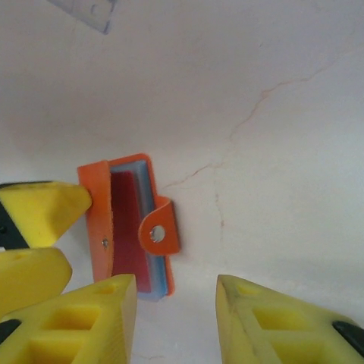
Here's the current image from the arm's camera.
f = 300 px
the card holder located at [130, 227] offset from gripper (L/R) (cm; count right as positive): -3.2
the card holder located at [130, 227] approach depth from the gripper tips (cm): 10.1
